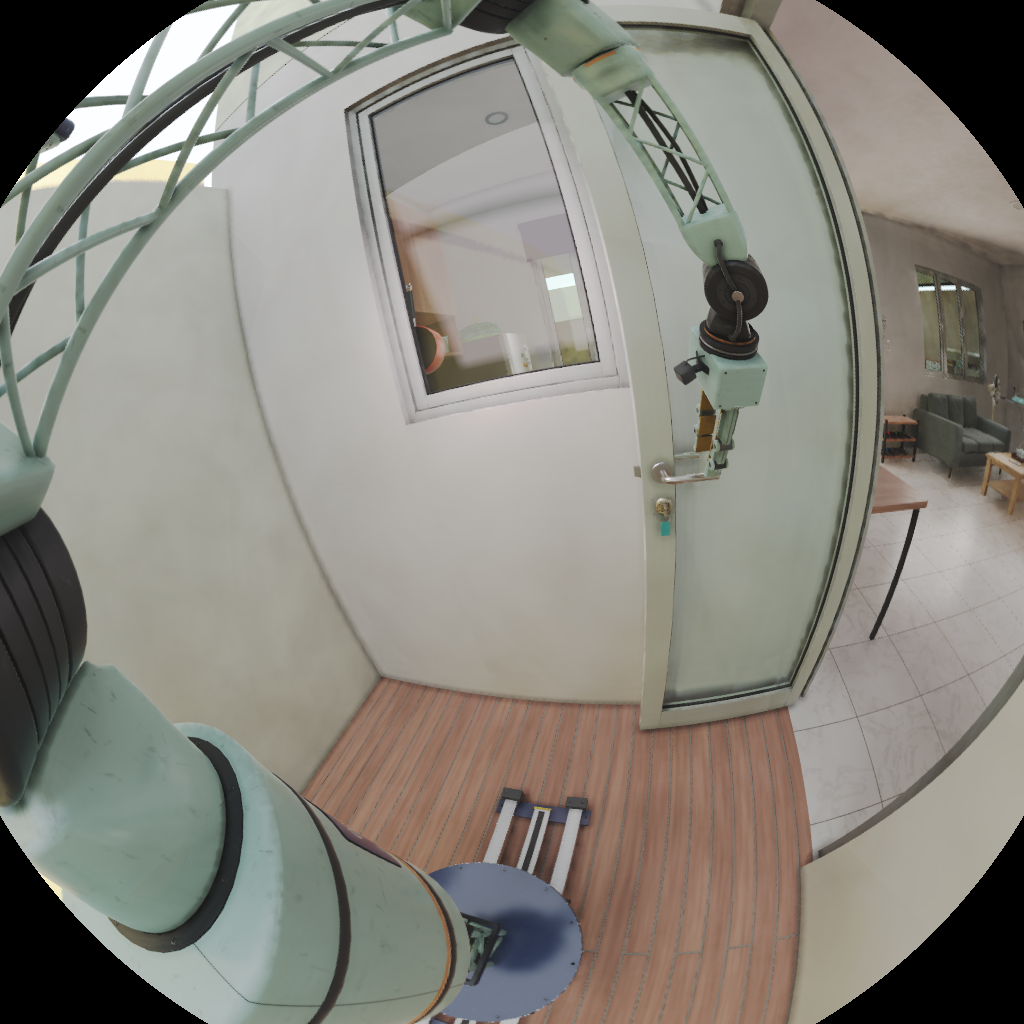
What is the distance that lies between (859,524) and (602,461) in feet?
2.546

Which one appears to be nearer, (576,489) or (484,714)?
(576,489)

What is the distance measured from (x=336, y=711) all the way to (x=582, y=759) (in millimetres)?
1104

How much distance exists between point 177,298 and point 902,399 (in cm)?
599.0

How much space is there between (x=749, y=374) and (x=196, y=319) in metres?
1.585

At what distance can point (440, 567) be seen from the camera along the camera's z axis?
120.0 centimetres

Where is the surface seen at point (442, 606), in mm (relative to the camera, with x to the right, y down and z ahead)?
(-258, 351, 1286)

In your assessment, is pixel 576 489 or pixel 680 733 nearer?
pixel 576 489

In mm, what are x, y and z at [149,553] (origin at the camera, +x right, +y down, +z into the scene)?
(-1105, 126, 689)

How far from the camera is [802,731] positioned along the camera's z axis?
0.857 m

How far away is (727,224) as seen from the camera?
0.250 m

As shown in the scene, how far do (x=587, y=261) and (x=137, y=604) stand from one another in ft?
5.153

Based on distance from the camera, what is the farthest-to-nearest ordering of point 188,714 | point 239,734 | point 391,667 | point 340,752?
point 391,667 > point 340,752 > point 239,734 > point 188,714

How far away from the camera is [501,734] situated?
1.273 meters

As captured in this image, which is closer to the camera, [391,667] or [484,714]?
[484,714]

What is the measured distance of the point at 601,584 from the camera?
1051mm

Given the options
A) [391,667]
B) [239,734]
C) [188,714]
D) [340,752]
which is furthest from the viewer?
[391,667]

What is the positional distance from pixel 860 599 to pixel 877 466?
1270 mm

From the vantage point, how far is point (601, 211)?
1.701ft

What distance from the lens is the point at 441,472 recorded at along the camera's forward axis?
1.033 m

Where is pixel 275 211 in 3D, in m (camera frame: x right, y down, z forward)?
(-0.841, -1.069, 0.753)

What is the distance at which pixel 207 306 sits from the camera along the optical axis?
2.705 feet

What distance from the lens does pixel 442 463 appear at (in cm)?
101.9
